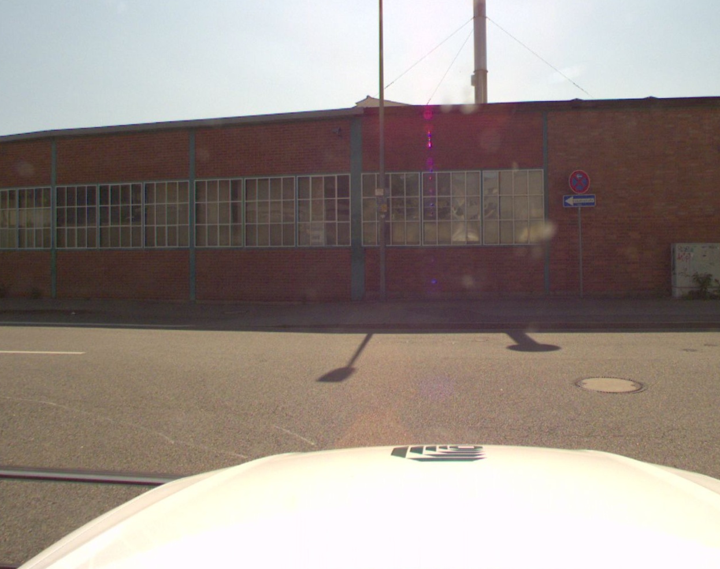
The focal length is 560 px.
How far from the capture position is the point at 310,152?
15661mm

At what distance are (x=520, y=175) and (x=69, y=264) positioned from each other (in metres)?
14.1

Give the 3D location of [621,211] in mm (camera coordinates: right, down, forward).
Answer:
(6860, -1856, 13777)

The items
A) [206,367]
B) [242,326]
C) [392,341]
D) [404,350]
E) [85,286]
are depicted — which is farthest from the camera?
[85,286]

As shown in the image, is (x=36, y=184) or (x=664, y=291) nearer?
(x=664, y=291)

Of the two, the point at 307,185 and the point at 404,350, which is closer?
the point at 404,350

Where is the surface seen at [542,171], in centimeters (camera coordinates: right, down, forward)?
(487, -292, 1409)

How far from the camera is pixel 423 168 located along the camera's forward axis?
14.8 metres

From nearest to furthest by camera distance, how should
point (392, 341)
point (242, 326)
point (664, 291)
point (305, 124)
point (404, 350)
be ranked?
point (404, 350) → point (392, 341) → point (242, 326) → point (664, 291) → point (305, 124)

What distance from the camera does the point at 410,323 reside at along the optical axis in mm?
11492

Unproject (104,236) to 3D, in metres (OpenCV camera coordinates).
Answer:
(-7.94, -1.58, 18.94)

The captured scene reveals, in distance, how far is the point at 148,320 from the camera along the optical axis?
14.4 m

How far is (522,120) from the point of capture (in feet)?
46.2

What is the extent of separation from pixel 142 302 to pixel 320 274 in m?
5.76

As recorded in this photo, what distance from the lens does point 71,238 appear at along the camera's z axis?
19.8 m

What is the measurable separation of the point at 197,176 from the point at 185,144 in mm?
1041

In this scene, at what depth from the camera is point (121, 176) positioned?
1786 cm

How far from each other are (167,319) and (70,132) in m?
7.88

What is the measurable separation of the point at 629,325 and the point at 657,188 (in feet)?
16.6

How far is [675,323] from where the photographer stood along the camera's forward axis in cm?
1031

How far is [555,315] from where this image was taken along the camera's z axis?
11.5 meters

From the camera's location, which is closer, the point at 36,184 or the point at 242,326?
the point at 242,326

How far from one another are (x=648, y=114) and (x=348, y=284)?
29.9ft
